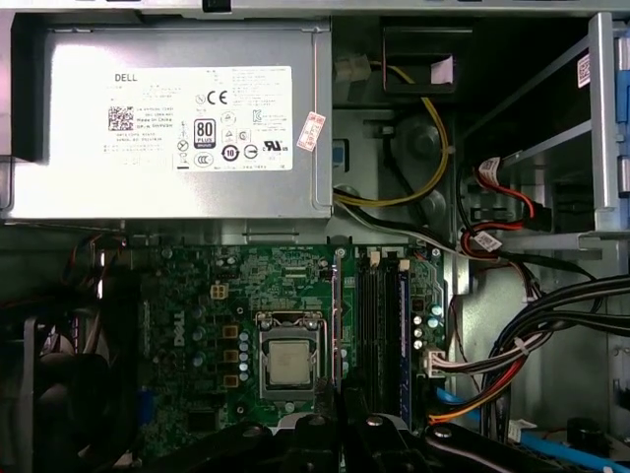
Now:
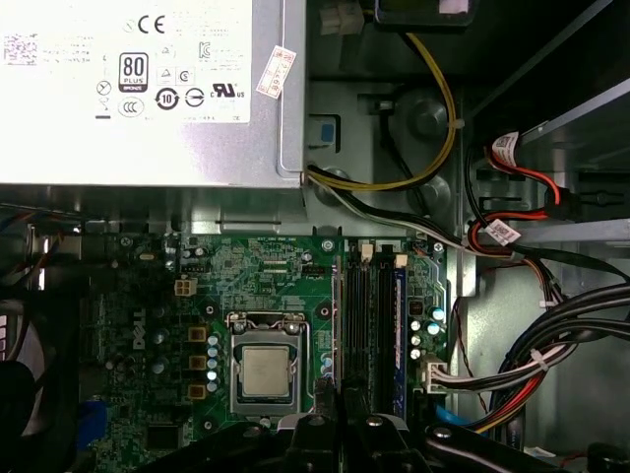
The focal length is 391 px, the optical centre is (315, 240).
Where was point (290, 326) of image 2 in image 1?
[310, 323]
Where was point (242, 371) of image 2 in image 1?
[269, 362]
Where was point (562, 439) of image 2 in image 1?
[547, 417]
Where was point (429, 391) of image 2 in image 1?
[430, 376]
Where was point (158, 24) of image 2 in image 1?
[222, 97]
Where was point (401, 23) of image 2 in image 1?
[402, 91]
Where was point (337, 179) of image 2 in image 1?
[348, 197]
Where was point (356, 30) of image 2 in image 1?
[364, 77]
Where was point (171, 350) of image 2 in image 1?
[207, 346]
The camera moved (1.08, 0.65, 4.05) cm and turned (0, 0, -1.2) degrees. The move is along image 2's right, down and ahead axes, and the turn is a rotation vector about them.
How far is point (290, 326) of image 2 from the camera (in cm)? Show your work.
Same point in image 1: (310, 323)
Lens distortion: small
With the camera's turn undone = (310, 323) rotated by (0, 0, 1.2) degrees = (308, 323)
Parallax in x = 308 - 290 = 18 px
Pixels from centre = 308 - 315 = -7 px
Depth = (focal length * move right - pixels from centre * move ahead) / parallax = (391 * 1.08 - (-7) * 4.05) / 18 = (422.28 - (-28.35)) / 18 = 450.63 / 18 = 25.0 cm
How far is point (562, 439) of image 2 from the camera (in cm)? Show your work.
Same point in image 1: (547, 417)
Lens distortion: small
With the camera's turn undone = (547, 417) rotated by (0, 0, 1.2) degrees = (543, 422)
Parallax in x = 543 - 562 = -19 px
Pixels from centre = 543 - 315 = 228 px
Depth = (focal length * move right - pixels from centre * move ahead) / parallax = (391 * 1.08 - 228 * 4.05) / (-19) = (422.28 - 923.4) / (-19) = -501.12 / (-19) = 26.4 cm
